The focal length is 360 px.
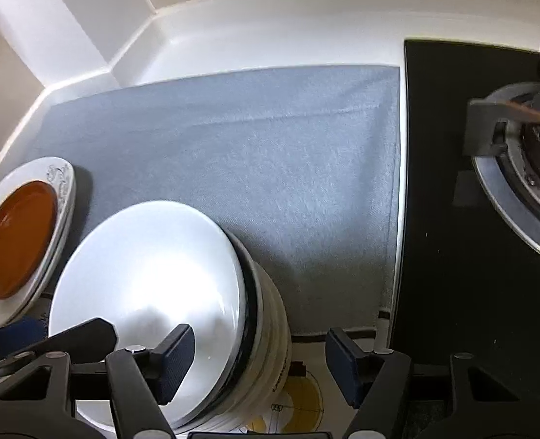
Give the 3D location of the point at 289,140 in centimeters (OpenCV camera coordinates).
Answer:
(1.8, -7.0, 32.1)

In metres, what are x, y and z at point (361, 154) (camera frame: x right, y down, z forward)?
(0.074, -0.052, 0.285)

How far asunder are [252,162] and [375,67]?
16.6 centimetres

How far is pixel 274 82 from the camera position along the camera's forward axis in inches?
14.56

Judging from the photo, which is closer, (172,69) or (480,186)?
(480,186)

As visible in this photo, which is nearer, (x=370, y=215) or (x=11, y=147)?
(x=370, y=215)

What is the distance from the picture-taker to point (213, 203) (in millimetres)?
309

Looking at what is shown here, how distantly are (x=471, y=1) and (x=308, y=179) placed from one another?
0.341 metres

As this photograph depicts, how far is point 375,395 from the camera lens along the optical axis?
0.070 metres

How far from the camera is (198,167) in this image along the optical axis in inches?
13.29

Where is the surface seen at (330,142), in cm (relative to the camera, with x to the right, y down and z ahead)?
(5.1, -6.5, 30.5)

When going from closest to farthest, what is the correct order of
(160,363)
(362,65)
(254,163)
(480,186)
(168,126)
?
(160,363) → (480,186) → (254,163) → (362,65) → (168,126)

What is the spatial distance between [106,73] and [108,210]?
8.72 inches

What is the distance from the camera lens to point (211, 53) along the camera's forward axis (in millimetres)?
465

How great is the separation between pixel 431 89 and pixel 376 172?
5.05 inches

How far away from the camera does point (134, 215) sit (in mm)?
169

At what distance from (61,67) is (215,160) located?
0.326 meters

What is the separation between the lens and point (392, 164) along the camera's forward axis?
257 millimetres

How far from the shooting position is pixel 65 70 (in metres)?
0.451

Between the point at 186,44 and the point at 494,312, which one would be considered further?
the point at 186,44

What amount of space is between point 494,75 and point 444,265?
0.226m

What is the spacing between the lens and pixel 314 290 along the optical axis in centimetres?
23.9

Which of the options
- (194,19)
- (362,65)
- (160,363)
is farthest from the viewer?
(194,19)
